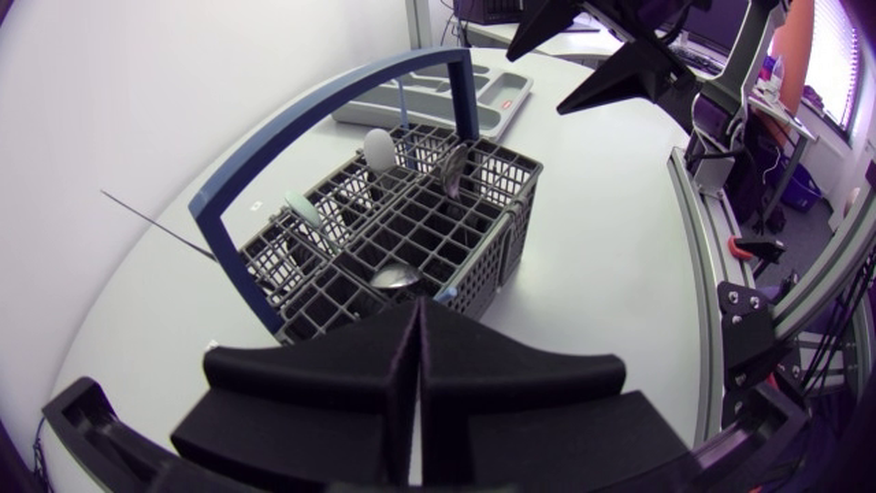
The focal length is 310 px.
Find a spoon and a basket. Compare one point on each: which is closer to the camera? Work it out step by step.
Spoon: at (397, 275), depth ≈ 16.7 cm
Basket: at (303, 269), depth ≈ 19.5 cm
Comparison: 16.7 < 19.5
Closer: spoon
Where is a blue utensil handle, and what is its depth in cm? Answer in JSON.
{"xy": [303, 115], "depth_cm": 12.8}
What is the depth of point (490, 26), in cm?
114.8
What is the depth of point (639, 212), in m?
0.345
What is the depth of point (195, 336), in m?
0.282
